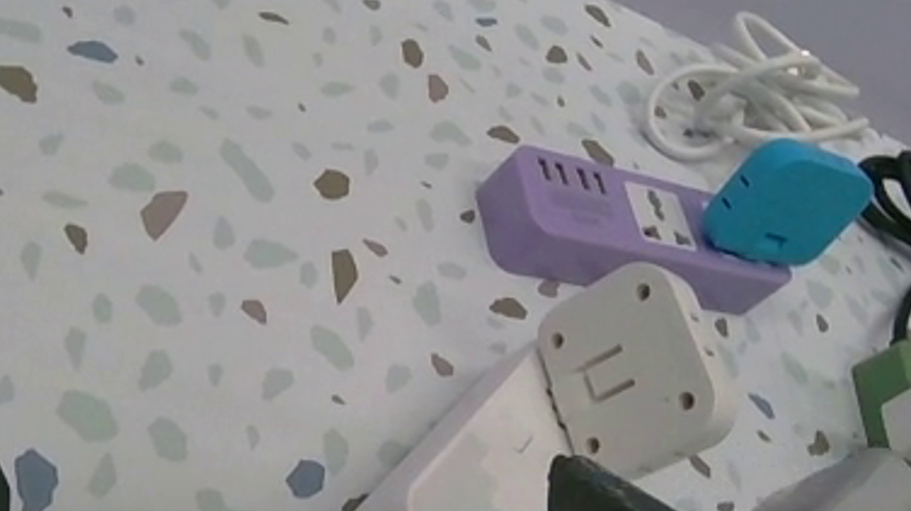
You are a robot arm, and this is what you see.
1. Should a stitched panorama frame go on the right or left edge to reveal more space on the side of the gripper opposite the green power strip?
left
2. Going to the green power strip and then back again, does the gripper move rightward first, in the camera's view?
yes
